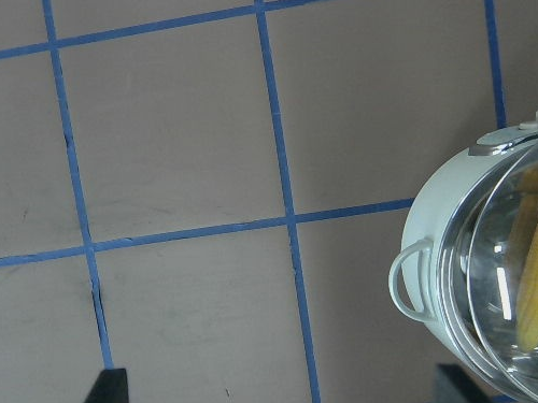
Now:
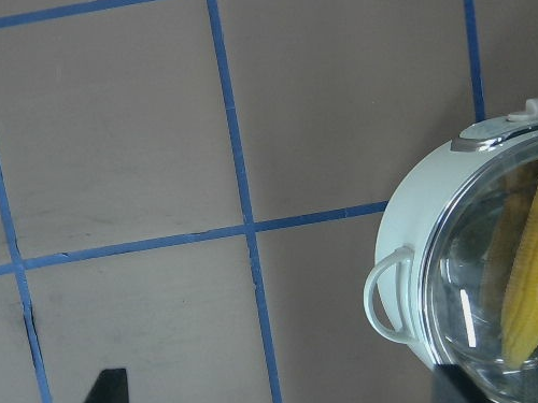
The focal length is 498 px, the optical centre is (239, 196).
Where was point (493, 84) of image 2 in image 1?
[513, 94]
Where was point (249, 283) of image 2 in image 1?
[289, 268]
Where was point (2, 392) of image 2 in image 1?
[71, 359]
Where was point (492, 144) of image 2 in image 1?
[503, 148]
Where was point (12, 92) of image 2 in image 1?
[89, 99]
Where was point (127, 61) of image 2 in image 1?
[187, 73]
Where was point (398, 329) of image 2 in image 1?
[420, 310]
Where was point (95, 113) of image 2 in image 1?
[158, 117]
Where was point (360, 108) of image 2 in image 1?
[392, 114]
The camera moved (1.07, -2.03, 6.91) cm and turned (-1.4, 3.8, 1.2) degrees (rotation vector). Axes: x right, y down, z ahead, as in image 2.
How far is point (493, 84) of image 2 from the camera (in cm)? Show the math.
In image 1: (513, 94)
Lens distortion: small
Without the rotation = (513, 94) rotated by (1.4, -3.8, -1.2) degrees = (471, 80)
Disparity in x = 471 - 493 = -22 px
Pixels from centre = 471 - 239 = 232 px
Depth = (focal length × move right - pixels from centre × move ahead) / disparity = (498 × 1.07 - 232 × 6.91) / (-22) = (532.86 - 1603.12) / (-22) = -1070.26 / (-22) = 48.6 cm
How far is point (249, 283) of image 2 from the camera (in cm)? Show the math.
In image 1: (289, 268)
Lens distortion: small
Without the rotation = (289, 268) rotated by (1.4, -3.8, -1.2) degrees = (257, 255)
Disparity in y = 255 - 283 = -28 px
Pixels from centre = 255 - 196 = 59 px
Depth = (focal length × move down - pixels from centre × move ahead) / disparity = (498 × (-2.03) - 59 × 6.91) / (-28) = (-1010.94 - 407.69) / (-28) = -1418.63 / (-28) = 50.7 cm
